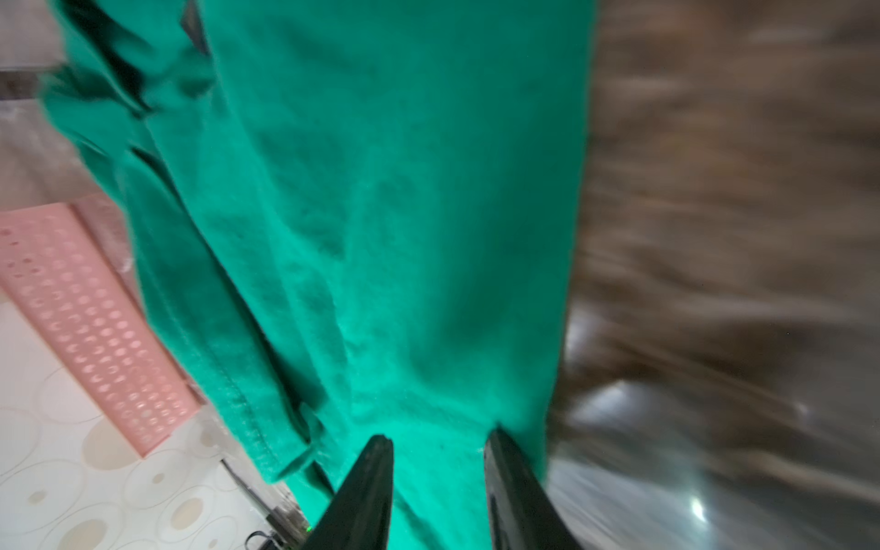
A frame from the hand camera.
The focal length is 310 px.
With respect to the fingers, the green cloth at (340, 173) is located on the left.
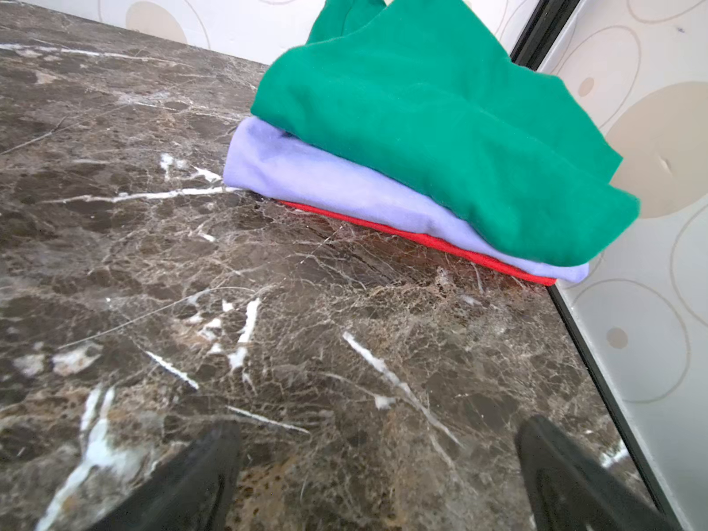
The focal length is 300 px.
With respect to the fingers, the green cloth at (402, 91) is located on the right.
